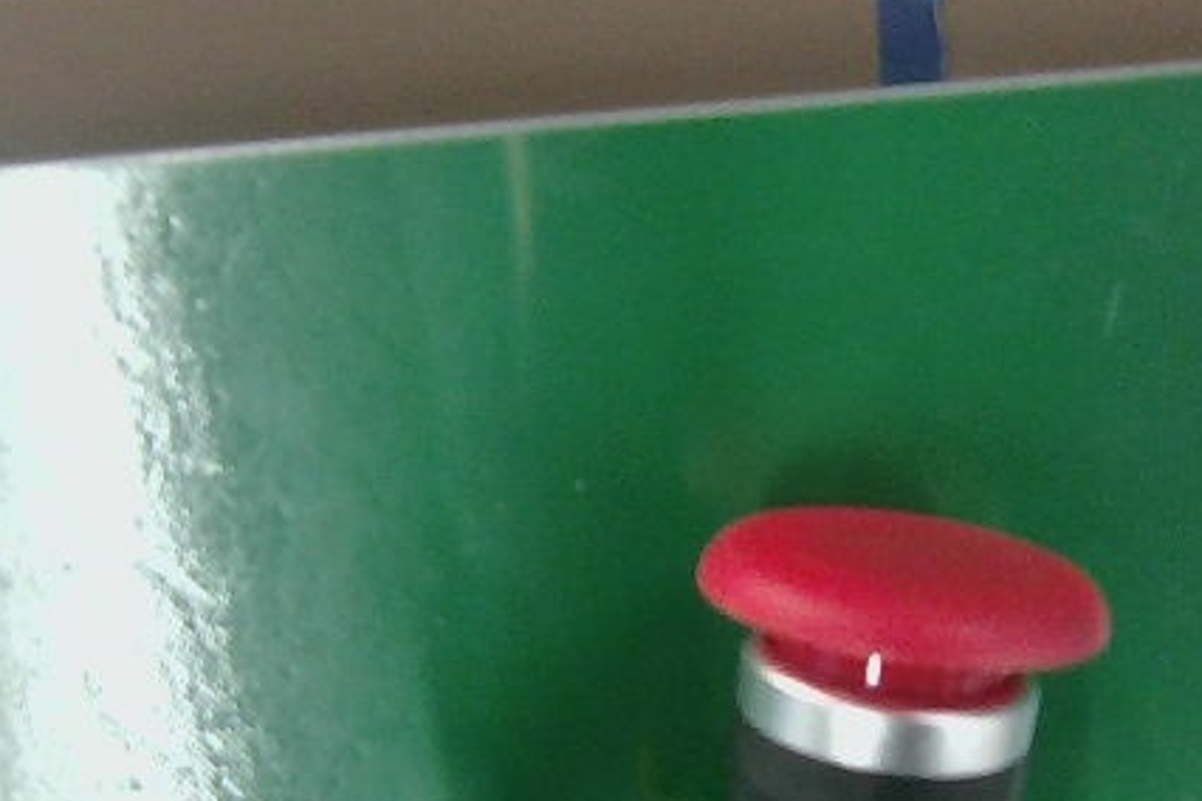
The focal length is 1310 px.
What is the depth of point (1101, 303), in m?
0.14
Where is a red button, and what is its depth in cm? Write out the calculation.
Pixel: (890, 607)
Edge pixels: (697, 576), (1103, 644)
Size in pixels = √((1103 − 697)² + (644 − 576)²) = 412 px
Actual size ≈ 4.1 cm
Distance = focal length × actual size / size in pixels = 1310 × 4.1 / 412 = 13.0 cm
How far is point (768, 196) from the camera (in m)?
0.14
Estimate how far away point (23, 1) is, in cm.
19.0
